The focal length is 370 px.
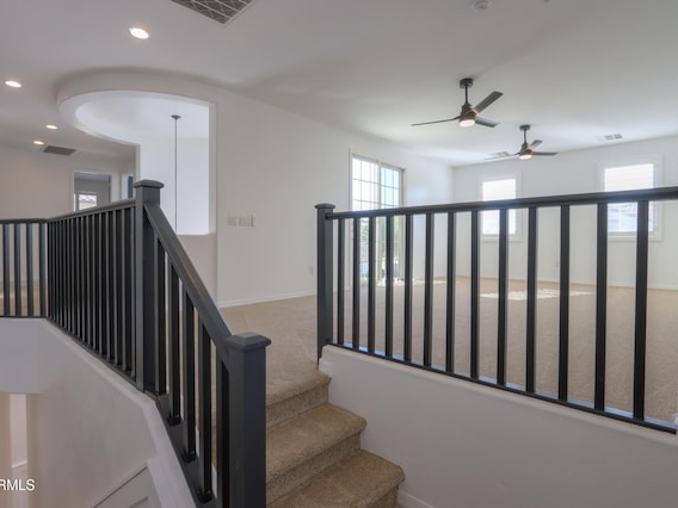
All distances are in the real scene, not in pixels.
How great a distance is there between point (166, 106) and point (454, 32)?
3326mm

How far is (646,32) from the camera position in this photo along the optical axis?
323 cm

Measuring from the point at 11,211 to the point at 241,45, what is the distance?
594 centimetres

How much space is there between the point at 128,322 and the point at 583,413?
6.73ft

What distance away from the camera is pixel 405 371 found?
203 centimetres

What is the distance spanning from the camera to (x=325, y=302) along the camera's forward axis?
248cm

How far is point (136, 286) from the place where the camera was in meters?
1.65

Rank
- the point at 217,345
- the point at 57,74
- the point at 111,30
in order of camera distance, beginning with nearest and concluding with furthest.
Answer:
the point at 217,345, the point at 111,30, the point at 57,74

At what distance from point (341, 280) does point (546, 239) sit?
6.30m

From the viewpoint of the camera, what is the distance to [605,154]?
7.04 meters

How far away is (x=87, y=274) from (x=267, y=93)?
3157 millimetres

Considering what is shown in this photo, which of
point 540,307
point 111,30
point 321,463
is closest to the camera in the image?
point 321,463

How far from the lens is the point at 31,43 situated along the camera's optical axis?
3.17 metres

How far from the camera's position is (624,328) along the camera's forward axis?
3566mm

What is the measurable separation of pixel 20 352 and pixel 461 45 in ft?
15.5

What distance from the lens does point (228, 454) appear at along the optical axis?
1112 millimetres

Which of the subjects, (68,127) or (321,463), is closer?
(321,463)

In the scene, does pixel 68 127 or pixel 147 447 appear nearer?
pixel 147 447

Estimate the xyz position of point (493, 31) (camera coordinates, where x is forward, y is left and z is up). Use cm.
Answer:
(319, -132, 191)

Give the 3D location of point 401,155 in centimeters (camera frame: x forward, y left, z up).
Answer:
(726, -122, 193)

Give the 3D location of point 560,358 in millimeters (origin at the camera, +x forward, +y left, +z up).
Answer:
(1544, -916, -433)

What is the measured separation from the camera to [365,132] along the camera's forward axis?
615cm

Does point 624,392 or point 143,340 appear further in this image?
point 624,392
